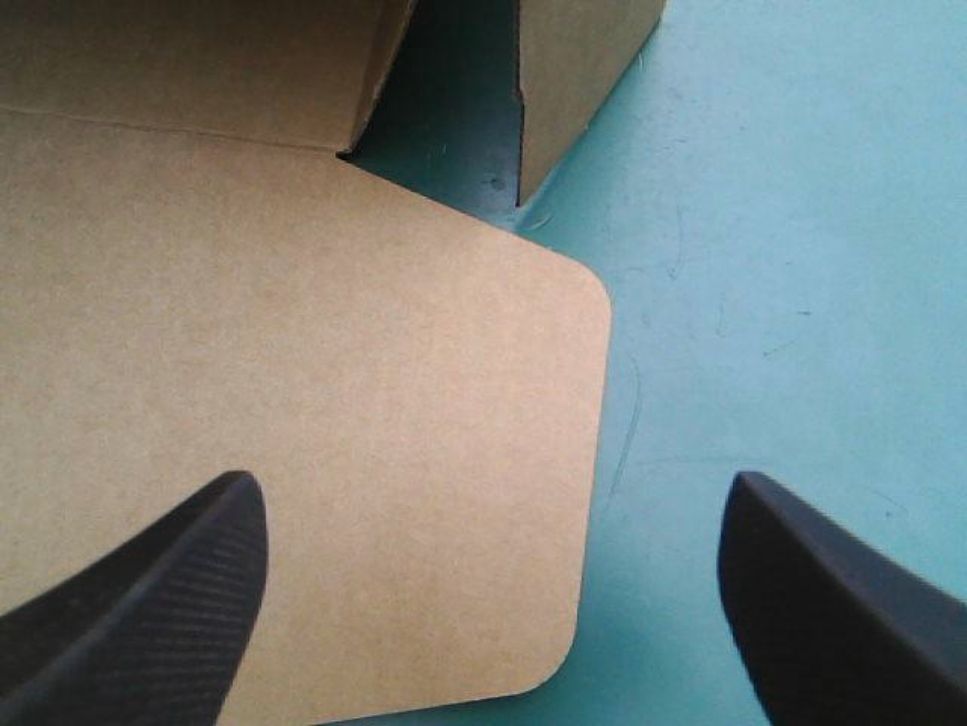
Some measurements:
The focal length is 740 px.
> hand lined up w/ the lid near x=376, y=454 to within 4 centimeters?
No.
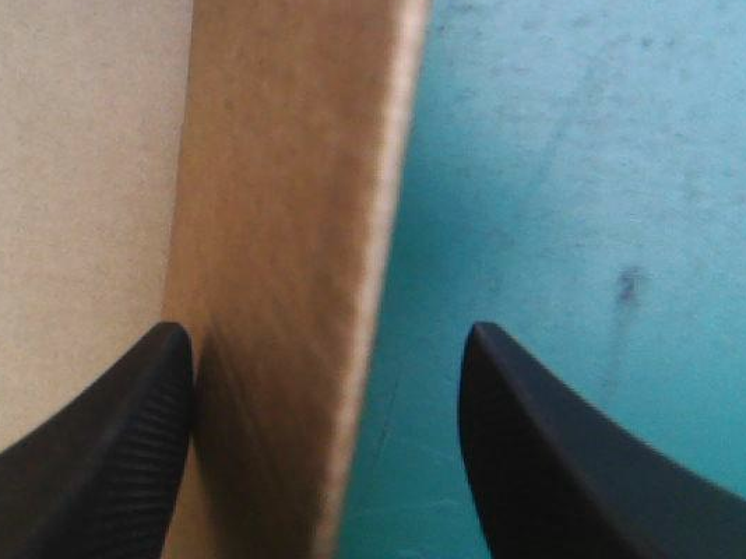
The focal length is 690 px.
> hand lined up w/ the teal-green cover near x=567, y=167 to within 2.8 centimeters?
No.
